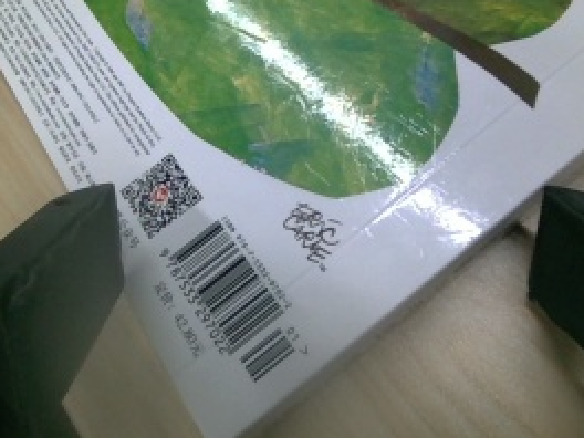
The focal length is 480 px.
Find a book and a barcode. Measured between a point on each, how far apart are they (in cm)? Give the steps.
Book: pixel (326, 80), depth ≈ 10.5 cm
Barcode: pixel (235, 297), depth ≈ 8.9 cm
Gap across the image ≈ 4.7 cm
Depth gap = 10.5 - 8.9 = 1.6 cm
Straight-line distance = √(gap across the image² + depth gap²) = √(4.7² + 1.6²) = 5.0 cm
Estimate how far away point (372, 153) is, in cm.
9.6
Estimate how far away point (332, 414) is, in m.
0.10
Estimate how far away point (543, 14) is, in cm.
9.8
